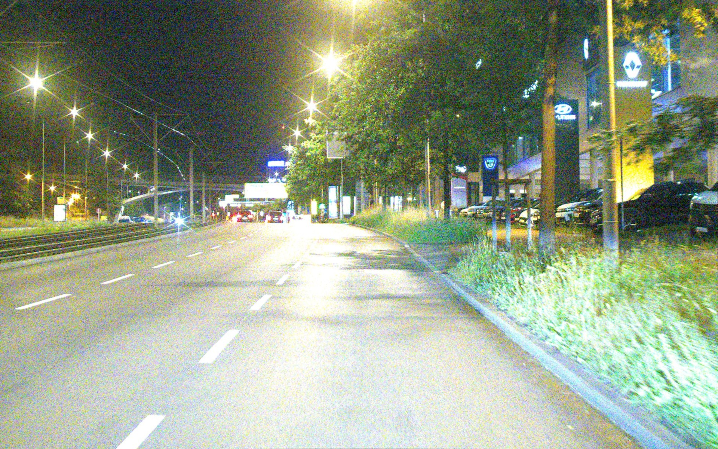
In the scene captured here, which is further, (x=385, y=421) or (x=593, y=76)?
(x=593, y=76)

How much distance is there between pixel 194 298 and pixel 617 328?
9208 mm

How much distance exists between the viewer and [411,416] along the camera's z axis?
9.07 meters

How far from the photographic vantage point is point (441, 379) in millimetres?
10984

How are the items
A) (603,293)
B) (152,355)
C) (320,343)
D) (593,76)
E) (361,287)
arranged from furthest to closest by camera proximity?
(593,76) → (361,287) → (603,293) → (320,343) → (152,355)

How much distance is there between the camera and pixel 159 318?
1626cm

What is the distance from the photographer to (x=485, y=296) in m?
19.0

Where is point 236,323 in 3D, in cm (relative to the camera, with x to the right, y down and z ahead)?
(-147, 125, 1560)

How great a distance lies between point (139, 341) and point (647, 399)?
6.42 m

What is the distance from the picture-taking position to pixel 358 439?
8168 millimetres

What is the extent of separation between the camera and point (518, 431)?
27.9 ft

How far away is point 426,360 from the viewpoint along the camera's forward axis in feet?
40.2

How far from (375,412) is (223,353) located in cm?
363

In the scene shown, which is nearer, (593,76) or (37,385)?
(37,385)

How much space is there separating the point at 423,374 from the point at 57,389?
316 centimetres

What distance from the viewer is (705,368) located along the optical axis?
25.1 feet

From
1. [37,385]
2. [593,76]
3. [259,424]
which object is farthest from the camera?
[593,76]

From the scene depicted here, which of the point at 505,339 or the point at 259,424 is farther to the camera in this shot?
the point at 505,339

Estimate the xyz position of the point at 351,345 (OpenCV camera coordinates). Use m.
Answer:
(-0.05, 1.31, 13.39)

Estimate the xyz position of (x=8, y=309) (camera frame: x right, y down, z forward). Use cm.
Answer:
(-468, 119, 1721)

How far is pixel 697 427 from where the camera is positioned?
7652 millimetres

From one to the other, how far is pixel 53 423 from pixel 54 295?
11.3m

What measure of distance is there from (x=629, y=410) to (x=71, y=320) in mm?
8793
